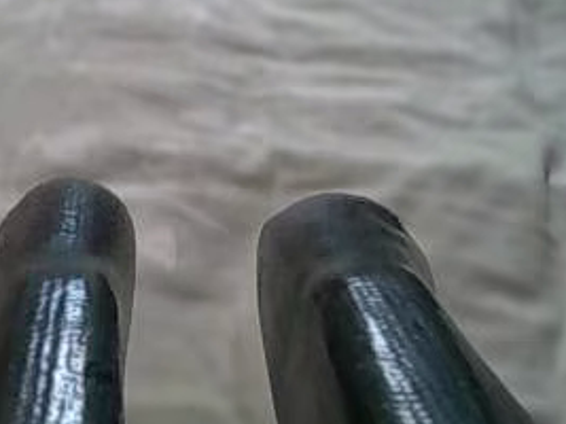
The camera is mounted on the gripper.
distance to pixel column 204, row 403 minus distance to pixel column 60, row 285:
27.9 centimeters.
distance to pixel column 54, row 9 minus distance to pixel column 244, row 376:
16.5 centimeters.
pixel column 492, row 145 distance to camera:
47.6 centimeters.
